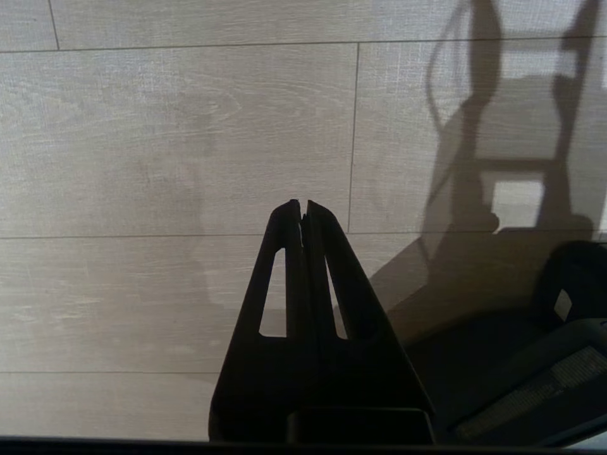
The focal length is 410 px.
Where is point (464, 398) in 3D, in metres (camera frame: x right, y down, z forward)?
(0.129, 0.138, 0.341)

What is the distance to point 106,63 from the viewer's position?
385 mm

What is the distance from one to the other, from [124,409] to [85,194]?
0.315 meters

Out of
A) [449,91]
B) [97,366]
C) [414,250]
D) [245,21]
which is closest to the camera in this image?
[245,21]

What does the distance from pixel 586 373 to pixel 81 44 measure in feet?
1.619

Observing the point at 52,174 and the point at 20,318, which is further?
the point at 20,318

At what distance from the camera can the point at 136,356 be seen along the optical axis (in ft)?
1.700

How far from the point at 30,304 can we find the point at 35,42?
30.9 cm

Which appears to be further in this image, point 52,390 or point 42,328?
point 52,390

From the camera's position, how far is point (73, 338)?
1.656 ft

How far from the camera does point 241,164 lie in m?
0.431

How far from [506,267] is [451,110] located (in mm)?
199

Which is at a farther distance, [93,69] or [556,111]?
[556,111]

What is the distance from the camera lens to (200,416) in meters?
0.560

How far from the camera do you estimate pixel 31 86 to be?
388 millimetres

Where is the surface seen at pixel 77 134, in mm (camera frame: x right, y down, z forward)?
(-235, -97, 408)

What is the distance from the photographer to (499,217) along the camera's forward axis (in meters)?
0.473

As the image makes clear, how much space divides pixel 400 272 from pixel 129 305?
12.97 inches

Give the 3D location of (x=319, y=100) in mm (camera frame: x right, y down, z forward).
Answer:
(15, -127, 413)

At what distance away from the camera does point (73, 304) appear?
1.592 ft

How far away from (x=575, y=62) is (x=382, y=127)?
0.186m

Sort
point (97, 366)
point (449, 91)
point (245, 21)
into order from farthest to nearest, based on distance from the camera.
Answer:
1. point (97, 366)
2. point (449, 91)
3. point (245, 21)

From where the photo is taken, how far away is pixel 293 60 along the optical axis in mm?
397
